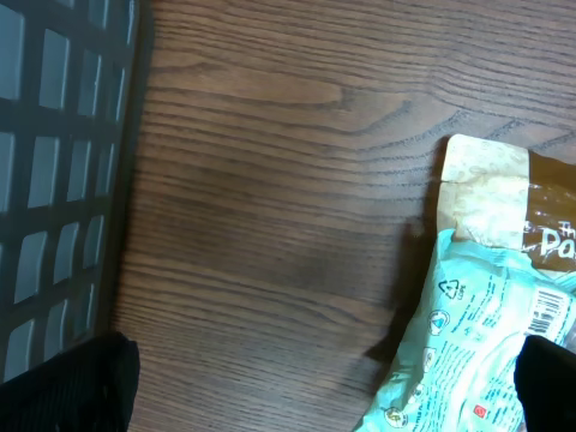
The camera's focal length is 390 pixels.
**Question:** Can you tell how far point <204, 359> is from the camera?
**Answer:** 10.1 inches

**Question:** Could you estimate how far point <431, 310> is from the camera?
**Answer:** 7.0 inches

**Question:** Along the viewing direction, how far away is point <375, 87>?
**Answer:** 8.7 inches

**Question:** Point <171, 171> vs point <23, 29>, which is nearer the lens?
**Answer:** point <23, 29>

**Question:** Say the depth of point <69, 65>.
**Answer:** 5.9 inches

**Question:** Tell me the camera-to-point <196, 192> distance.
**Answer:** 9.6 inches

